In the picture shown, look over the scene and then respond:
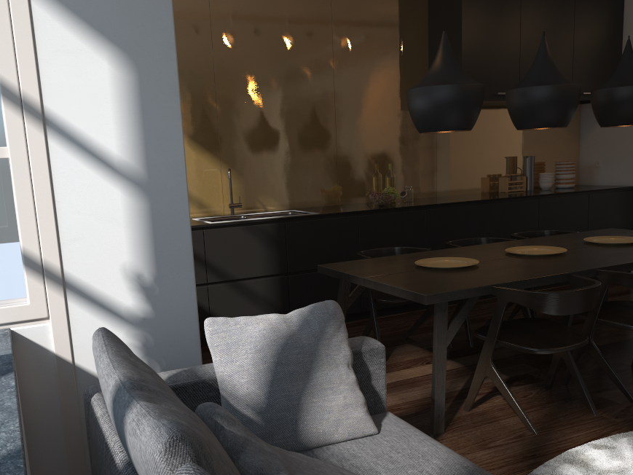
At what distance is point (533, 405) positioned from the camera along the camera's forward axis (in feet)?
10.8

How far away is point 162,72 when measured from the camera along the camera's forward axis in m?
2.22

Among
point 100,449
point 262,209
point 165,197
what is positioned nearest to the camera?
point 100,449

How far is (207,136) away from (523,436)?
339cm

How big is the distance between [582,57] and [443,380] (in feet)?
14.7

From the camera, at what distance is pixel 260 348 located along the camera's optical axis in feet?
6.31

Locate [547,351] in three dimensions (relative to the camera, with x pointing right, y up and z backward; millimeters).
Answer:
(1064, -526, -2962)

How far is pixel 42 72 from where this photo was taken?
6.74ft

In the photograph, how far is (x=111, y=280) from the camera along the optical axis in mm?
2196

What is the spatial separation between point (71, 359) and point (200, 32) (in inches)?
141

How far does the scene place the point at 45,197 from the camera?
2078 mm

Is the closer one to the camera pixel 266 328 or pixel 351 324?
pixel 266 328

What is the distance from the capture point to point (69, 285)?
2138 millimetres

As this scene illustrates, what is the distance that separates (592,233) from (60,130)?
386 centimetres

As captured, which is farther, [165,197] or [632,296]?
[632,296]

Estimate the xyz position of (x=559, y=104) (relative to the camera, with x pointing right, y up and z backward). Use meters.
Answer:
(1.35, 0.73, -3.67)

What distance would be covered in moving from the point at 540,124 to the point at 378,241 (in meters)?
1.78

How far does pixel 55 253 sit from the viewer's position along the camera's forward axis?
210 cm

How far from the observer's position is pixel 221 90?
17.2ft

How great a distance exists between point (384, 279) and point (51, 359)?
173 centimetres

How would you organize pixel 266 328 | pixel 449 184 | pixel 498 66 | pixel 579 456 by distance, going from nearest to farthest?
pixel 266 328 → pixel 579 456 → pixel 498 66 → pixel 449 184

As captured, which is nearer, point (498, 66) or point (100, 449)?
point (100, 449)

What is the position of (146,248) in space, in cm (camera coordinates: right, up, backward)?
(-60, -4, -224)
